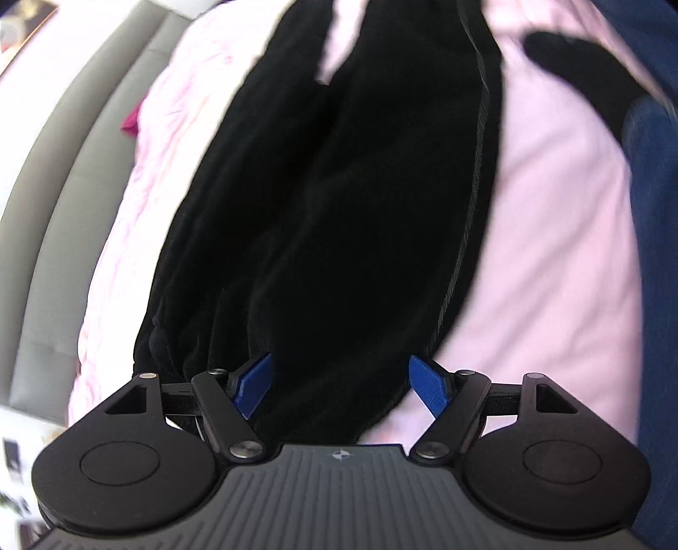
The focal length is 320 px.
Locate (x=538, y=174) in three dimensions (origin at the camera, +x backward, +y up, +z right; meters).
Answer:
(-0.201, 0.085, 0.159)

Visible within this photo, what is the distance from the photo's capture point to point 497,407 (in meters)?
0.083

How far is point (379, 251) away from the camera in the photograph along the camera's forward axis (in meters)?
0.252

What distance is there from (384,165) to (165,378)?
1.193ft

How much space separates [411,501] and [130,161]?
1.418m

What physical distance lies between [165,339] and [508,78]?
0.491 meters

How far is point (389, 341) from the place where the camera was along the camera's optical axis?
22.4cm

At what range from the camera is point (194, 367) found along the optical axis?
0.311 metres

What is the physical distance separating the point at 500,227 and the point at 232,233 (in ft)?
0.907

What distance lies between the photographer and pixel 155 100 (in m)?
0.748

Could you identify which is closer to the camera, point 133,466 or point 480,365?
point 133,466

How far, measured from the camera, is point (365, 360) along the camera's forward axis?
0.749 ft

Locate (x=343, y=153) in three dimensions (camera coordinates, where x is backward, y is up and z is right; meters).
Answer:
(-0.299, 0.130, 0.004)

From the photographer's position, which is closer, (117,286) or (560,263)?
(560,263)

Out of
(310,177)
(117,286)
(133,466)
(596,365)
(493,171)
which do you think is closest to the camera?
(133,466)

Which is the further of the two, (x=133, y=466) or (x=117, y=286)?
(x=117, y=286)

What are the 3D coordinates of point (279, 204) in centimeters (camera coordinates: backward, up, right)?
(-33.0, 8.2, -6.7)

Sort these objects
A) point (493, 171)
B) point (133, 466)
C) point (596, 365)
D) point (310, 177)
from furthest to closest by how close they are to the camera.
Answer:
point (310, 177) → point (493, 171) → point (596, 365) → point (133, 466)

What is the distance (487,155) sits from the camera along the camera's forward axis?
22.7 centimetres

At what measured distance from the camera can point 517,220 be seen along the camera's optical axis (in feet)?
0.659

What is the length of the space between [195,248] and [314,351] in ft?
0.651

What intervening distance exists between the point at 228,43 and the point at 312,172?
0.756 meters

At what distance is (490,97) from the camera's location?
0.235m
